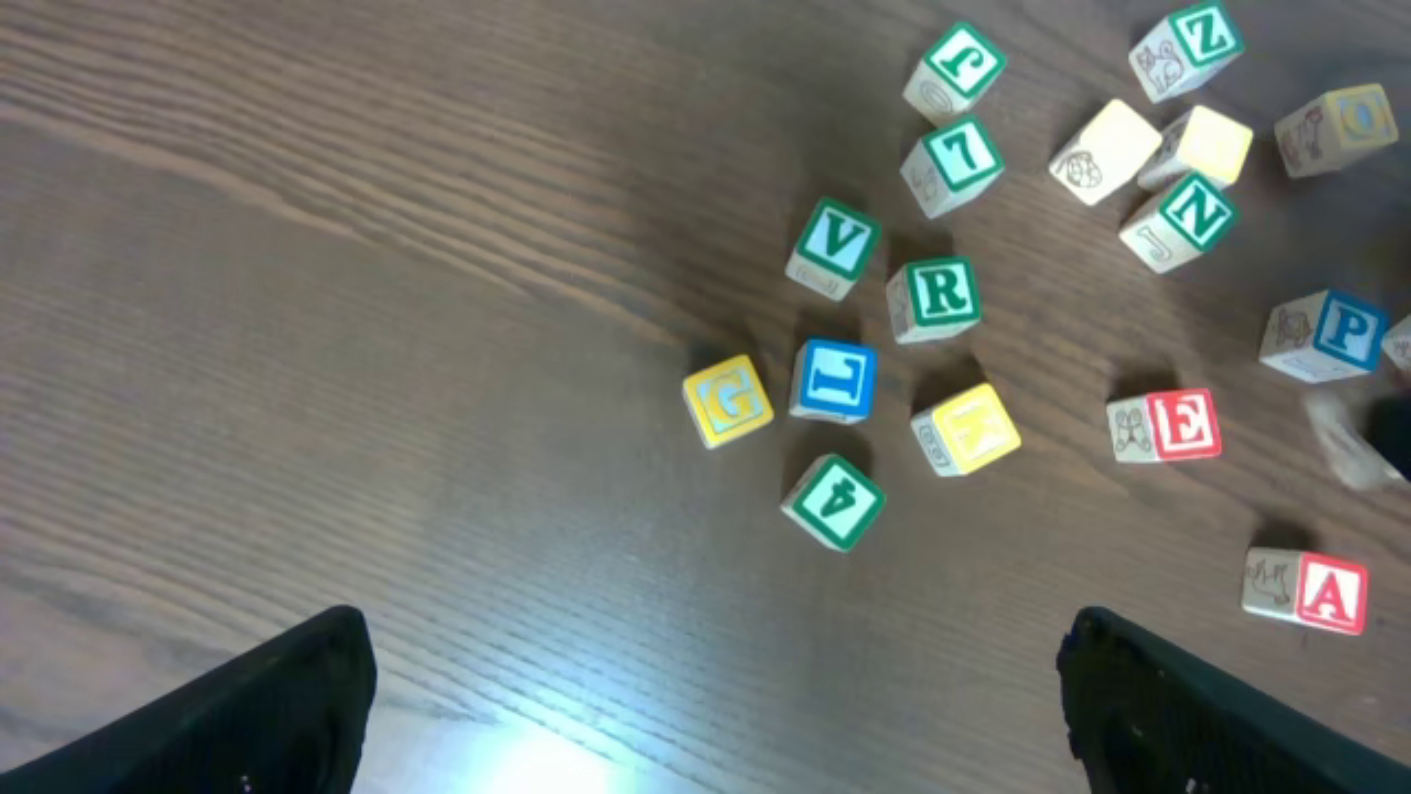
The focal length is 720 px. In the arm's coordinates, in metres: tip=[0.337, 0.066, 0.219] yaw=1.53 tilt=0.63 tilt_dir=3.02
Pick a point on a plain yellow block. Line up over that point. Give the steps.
Plain yellow block: at (973, 417)
Going straight down, the gripper lands at: (673, 562)
Error right in the picture ≈ 0.125 m
Error up in the picture ≈ 0.063 m
Picture right, in the arm's axes = (cos(yaw), sin(yaw)) = (cos(1.53), sin(1.53)) = (0.041, 0.999)
Picture up, in the arm's axes = (-sin(yaw), cos(yaw)) = (-0.999, 0.041)
Move = error right × picture right + error up × picture up = 0.125 × (0.041, 0.999) + 0.063 × (-0.999, 0.041) = (-0.058, 0.127) m
Target = tip + move = (0.337, 0.066) + (-0.058, 0.127) = (0.279, 0.193) m
Distance to move = √((-0.058)² + 0.127²) = 0.140 m
Lined up before the move (within 0.02 m)? 0.140 ≥ 0.02, so no
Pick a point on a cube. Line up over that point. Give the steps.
Cube: at (834, 503)
Going straight down, the gripper lands at: (673, 562)
Error right in the picture ≈ 0.065 m
Error up in the picture ≈ 0.026 m
Picture right, in the arm's axes = (cos(yaw), sin(yaw)) = (cos(1.53), sin(1.53)) = (0.041, 0.999)
Picture up, in the arm's axes = (-sin(yaw), cos(yaw)) = (-0.999, 0.041)
Move = error right × picture right + error up × picture up = 0.065 × (0.041, 0.999) + 0.026 × (-0.999, 0.041) = (-0.023, 0.066) m
Target = tip + move = (0.337, 0.066) + (-0.023, 0.066) = (0.314, 0.132) m
Distance to move = √((-0.023)² + 0.066²) = 0.070 m
Lined up before the move (within 0.02 m)? 0.070 ≥ 0.02, so no
